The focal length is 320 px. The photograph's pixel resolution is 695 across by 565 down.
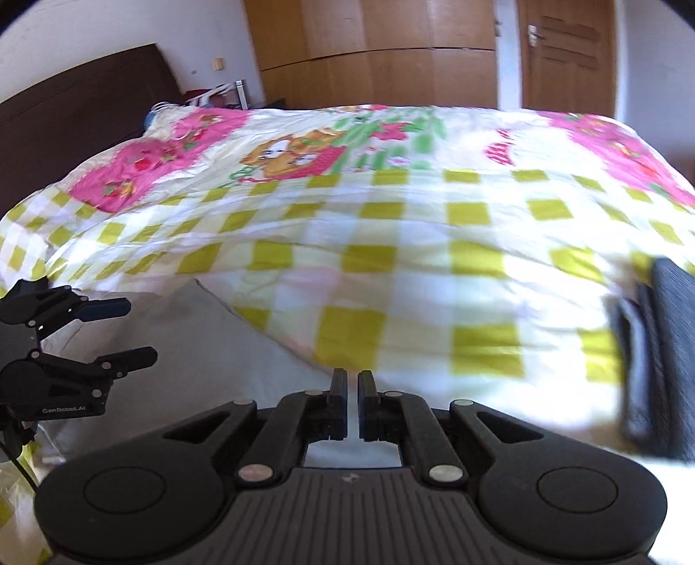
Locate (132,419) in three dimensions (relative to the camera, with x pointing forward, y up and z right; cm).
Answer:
(23.1, -10.7, -19.7)

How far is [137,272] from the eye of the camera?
406 mm

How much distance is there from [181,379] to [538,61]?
2989mm

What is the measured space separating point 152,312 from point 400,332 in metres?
0.273

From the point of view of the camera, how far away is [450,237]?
35.1 cm

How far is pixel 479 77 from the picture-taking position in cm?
163.9

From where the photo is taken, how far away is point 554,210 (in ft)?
1.160

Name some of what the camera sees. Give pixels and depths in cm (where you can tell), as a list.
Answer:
- light grey pants (208, 347): 28.2 cm
- bedspread (478, 208): 39.6 cm
- bed (391, 260): 33.6 cm
- dark headboard (78, 108)

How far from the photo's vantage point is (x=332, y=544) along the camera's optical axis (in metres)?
0.038

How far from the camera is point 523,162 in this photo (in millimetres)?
478

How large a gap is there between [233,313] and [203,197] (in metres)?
0.402

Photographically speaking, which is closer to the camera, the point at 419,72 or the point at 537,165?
the point at 537,165

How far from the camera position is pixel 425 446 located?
0.216ft

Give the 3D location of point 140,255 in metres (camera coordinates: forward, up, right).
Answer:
(0.460, 0.077, -0.350)

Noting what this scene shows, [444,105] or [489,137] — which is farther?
[444,105]

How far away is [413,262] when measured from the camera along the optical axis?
329mm

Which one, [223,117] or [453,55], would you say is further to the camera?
[453,55]

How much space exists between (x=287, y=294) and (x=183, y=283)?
147 millimetres
